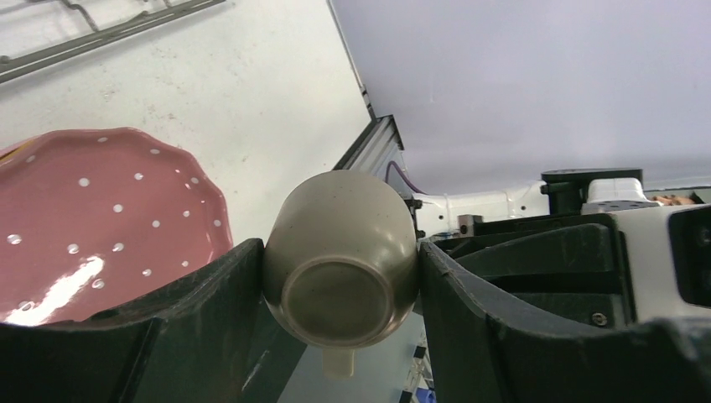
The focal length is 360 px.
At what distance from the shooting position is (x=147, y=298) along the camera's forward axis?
86mm

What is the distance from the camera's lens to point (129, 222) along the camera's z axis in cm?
29.8

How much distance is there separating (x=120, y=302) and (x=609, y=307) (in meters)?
0.34

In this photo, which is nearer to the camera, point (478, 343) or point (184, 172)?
point (478, 343)

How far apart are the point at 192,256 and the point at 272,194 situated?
0.592ft

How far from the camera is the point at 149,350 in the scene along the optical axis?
65mm

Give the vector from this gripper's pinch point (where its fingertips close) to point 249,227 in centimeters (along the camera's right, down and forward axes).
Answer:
(-13.1, 1.0, 32.3)

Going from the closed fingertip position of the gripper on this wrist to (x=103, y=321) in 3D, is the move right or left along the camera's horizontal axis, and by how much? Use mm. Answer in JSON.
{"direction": "left", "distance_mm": 41}

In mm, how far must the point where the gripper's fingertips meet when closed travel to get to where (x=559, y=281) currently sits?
119

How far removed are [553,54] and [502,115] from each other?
141 mm

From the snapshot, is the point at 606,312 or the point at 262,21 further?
the point at 262,21

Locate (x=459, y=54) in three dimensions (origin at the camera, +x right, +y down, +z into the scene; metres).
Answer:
(0.199, -0.286, 0.681)

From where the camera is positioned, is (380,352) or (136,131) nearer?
(136,131)

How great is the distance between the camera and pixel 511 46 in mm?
641

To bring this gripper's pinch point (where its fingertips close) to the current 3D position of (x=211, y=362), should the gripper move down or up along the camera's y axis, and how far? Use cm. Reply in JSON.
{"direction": "down", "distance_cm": 2.4}

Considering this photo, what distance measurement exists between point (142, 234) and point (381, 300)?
0.871 ft

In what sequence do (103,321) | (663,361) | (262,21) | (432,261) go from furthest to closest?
1. (262,21)
2. (432,261)
3. (103,321)
4. (663,361)

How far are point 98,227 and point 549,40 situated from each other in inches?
27.52

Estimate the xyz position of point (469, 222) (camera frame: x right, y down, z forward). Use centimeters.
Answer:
(7.7, 1.1, 24.2)

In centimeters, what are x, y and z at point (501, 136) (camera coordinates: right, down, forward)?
(31.3, -14.7, 76.4)

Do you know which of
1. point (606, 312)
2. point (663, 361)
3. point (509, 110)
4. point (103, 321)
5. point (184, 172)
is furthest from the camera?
point (509, 110)

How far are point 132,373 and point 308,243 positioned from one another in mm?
65

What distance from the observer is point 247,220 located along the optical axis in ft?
1.55

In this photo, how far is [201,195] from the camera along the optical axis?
0.35 meters

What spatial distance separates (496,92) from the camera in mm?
706

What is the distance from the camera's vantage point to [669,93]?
0.61m

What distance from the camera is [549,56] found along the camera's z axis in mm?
634
